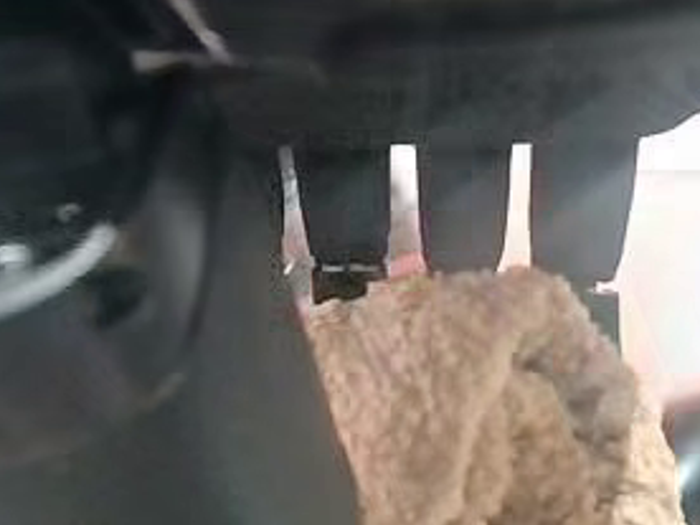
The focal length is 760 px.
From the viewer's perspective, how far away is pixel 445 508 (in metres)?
0.08

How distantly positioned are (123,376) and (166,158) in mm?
17

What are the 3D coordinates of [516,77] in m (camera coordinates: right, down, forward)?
(0.014, -0.015, 0.065)

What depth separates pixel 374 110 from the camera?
7.2cm

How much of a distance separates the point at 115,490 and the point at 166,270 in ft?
0.06

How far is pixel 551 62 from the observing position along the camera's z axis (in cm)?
6.2

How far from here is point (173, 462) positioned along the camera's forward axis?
65mm

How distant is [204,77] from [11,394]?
0.094 feet

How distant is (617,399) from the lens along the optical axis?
0.300ft

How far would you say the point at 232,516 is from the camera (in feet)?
0.23

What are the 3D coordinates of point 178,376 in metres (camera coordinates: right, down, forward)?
(-0.014, 0.009, 0.063)

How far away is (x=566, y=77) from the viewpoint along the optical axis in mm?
65

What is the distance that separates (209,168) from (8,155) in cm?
1.5

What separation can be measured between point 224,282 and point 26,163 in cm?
1.7

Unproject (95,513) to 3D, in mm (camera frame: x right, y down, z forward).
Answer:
(-22, 21, 64)

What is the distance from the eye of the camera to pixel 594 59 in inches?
2.42

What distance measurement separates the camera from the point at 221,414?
0.216ft
